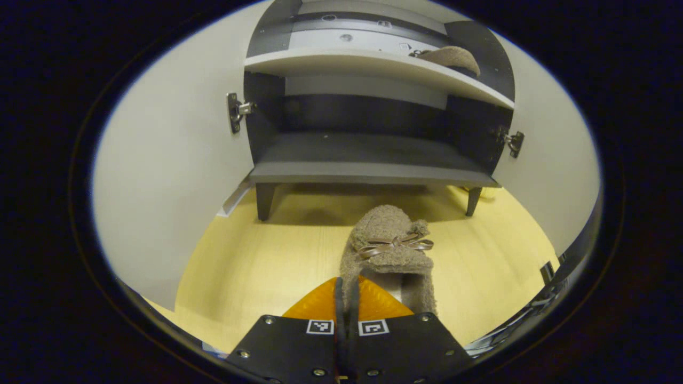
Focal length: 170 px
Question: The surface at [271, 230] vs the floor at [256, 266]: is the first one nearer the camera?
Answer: No

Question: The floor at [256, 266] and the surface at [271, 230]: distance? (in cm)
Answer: 8.7

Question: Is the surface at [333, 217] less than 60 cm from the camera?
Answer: Yes

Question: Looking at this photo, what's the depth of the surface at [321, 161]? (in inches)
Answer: 10.4

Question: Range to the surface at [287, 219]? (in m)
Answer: 0.315

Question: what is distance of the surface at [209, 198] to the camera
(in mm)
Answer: 143

